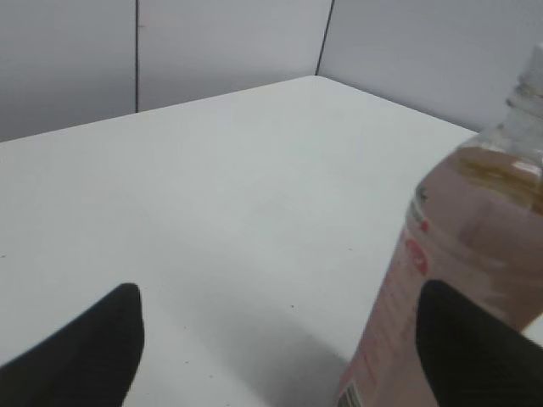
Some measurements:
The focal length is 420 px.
If I tell the robot to shift its gripper leftward in the camera frame, will that help it reach the bottle at (472, 233)?
Answer: no
If this photo were placed immediately to the right of another photo, would the bottle at (472, 233) be closer to the join than to this photo's outer edge?
Answer: no
